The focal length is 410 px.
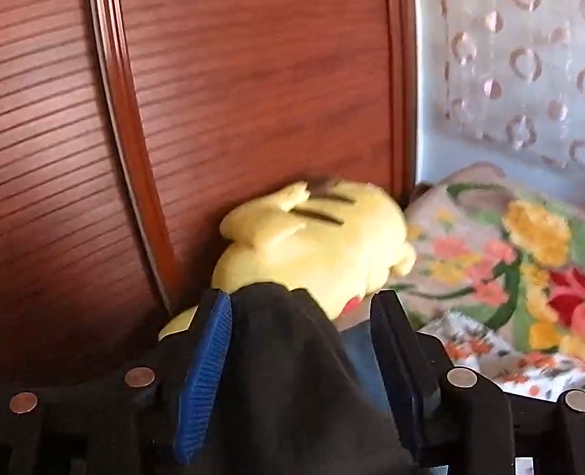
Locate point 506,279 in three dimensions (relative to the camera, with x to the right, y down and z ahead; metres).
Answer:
(0.427, 0.093, 0.740)

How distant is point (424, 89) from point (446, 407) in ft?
6.562

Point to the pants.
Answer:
(297, 408)

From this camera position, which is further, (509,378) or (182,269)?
(182,269)

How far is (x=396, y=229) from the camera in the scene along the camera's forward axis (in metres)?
0.760

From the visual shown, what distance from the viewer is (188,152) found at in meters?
0.662

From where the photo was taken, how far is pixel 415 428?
7.6cm

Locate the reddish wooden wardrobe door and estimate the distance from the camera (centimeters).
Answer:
(41, 47), 46.2 centimeters

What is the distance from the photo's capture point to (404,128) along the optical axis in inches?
40.68

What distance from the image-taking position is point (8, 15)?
0.406 m

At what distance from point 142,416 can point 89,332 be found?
2.329 ft

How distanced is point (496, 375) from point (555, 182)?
1.379 m

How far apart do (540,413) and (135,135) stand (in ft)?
2.054

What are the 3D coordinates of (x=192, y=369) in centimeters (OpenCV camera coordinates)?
(-2.3, 3.1, 9.1)

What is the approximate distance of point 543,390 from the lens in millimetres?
469

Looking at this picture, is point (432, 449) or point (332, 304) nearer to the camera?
point (432, 449)

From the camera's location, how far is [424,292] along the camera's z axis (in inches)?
28.39

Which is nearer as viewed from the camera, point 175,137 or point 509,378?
point 509,378

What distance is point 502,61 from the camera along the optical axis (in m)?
1.465
